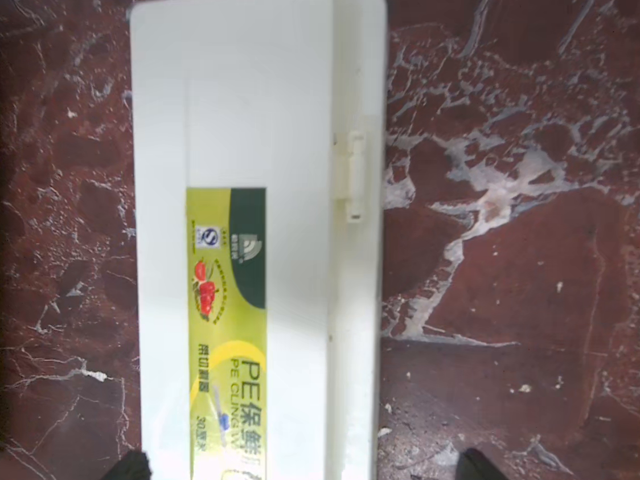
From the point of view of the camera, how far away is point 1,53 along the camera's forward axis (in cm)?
26.2

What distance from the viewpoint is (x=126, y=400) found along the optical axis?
253 millimetres

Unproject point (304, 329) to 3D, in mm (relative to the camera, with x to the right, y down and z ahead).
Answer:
(-6, 28, 129)

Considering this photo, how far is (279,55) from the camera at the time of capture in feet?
0.413

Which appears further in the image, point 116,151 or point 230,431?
point 116,151

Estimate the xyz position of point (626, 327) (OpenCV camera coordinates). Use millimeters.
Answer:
(145, 39, 190)

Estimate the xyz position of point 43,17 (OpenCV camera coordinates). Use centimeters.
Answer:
(-18.7, -14.0, 25.3)

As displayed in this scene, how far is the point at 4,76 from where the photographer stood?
26.2cm

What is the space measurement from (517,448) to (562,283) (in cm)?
8.3

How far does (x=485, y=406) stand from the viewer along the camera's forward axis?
204 mm

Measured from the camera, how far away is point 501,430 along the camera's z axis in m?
0.203

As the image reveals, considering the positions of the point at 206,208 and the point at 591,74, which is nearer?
the point at 206,208

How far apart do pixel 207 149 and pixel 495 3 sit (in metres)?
0.159

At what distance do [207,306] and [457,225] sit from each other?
13.3cm

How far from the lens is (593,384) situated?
19.4 centimetres

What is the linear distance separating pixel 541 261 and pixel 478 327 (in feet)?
0.141

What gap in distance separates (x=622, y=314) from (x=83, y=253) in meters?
0.313

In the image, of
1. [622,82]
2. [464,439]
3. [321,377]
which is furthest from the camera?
[464,439]

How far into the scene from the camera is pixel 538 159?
19.4 cm

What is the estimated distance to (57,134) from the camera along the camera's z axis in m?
0.255

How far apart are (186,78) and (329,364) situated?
10.5cm

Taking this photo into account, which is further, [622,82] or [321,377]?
[622,82]

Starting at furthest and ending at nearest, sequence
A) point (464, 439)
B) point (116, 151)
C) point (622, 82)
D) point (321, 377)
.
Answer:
point (116, 151) → point (464, 439) → point (622, 82) → point (321, 377)
